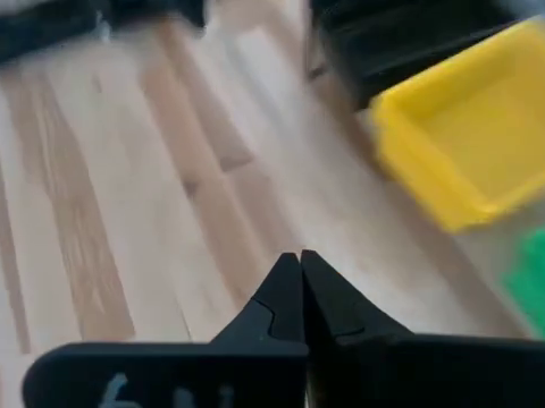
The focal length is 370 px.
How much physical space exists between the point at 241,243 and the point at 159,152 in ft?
0.479

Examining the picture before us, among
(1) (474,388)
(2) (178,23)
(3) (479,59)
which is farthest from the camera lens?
(2) (178,23)

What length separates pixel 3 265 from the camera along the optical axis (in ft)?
1.170

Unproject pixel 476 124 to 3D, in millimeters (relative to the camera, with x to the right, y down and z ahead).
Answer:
(179, -71, 328)

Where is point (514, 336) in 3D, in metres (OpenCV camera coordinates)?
(0.199, 0.109, 0.305)

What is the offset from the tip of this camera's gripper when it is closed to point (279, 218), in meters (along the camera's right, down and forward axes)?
(0.001, -0.005, 0.254)

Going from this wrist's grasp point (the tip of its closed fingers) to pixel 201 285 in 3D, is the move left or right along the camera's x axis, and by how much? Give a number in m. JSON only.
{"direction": "left", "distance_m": 0.072}

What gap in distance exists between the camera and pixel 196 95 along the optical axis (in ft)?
1.442

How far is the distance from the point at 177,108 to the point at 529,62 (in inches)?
13.73

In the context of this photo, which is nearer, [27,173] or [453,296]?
[453,296]

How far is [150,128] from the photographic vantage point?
422 mm

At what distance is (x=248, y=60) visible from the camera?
1.511ft

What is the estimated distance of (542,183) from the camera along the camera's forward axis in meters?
0.232

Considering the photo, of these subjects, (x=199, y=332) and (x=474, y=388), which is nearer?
(x=474, y=388)

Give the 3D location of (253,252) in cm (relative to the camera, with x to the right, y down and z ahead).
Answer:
(-1.8, 4.6, 34.9)

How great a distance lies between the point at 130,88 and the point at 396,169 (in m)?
0.338

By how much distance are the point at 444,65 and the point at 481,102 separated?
7.4 cm

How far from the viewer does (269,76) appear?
44.7 centimetres

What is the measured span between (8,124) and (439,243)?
1.681 ft

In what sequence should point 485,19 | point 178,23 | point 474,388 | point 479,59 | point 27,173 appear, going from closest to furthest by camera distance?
point 474,388 → point 479,59 → point 485,19 → point 27,173 → point 178,23

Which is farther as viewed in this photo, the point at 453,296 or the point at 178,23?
the point at 178,23

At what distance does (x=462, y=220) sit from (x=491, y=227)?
0.389 ft

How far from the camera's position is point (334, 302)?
0.072 m

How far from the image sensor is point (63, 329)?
0.326 metres

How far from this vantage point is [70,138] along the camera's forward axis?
16.62 inches

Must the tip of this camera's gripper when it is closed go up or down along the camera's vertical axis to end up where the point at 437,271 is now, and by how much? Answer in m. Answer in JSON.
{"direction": "down", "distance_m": 0.042}

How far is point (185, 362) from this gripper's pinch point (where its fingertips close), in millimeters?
77
